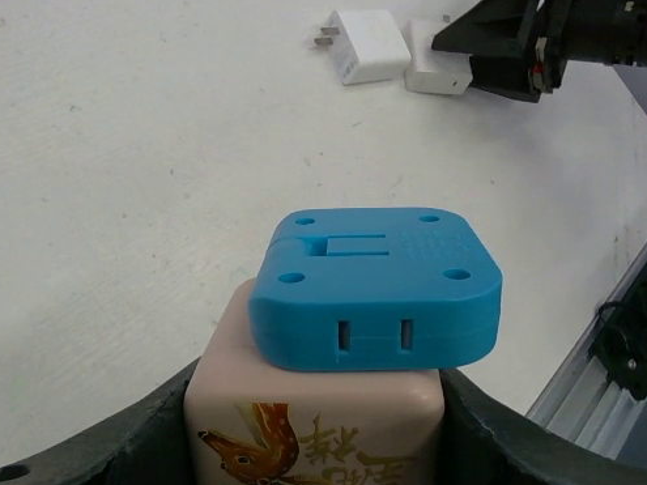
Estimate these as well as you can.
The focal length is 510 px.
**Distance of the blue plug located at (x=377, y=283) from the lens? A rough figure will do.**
11 cm

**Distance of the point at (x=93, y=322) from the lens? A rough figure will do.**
30 cm

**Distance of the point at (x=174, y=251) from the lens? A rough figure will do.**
33 cm

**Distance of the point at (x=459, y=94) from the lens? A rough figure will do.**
48 cm

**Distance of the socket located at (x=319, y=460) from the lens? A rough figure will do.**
11 cm

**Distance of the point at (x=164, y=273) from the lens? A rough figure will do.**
32 cm

